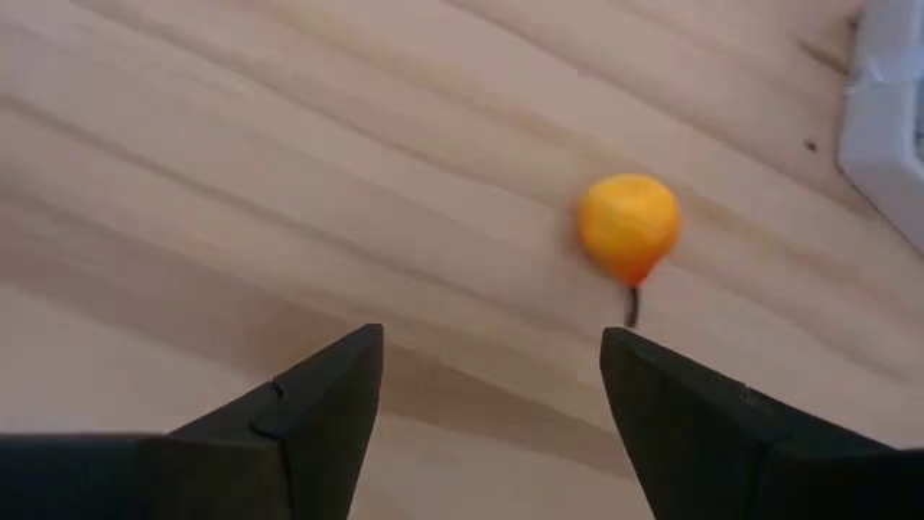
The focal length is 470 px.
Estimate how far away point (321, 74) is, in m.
0.159
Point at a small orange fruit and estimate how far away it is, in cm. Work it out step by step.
Location: (627, 228)
Opposite edges: (596, 264), (680, 219)
Apparent size = sqrt((680 - 596)^2 + (264 - 219)^2) = 95 px
Actual size: about 2.9 cm
Distance = focal length * actual size / apparent size = 470 * 2.9 / 95 = 14.3 cm
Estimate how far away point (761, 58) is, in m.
0.180
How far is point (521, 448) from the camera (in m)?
0.159
